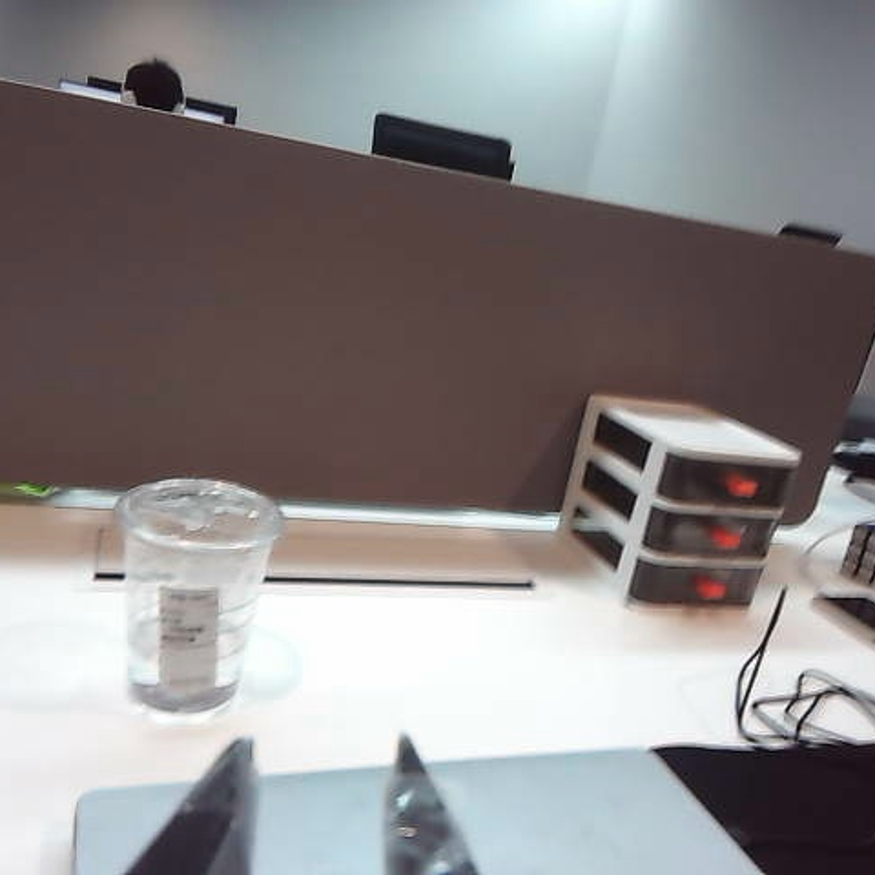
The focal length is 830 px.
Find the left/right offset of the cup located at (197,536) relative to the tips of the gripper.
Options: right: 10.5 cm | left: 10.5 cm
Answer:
left: 10.5 cm
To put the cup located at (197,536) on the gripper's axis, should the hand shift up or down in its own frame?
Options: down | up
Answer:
down
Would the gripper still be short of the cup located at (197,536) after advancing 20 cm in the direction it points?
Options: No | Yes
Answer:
Yes
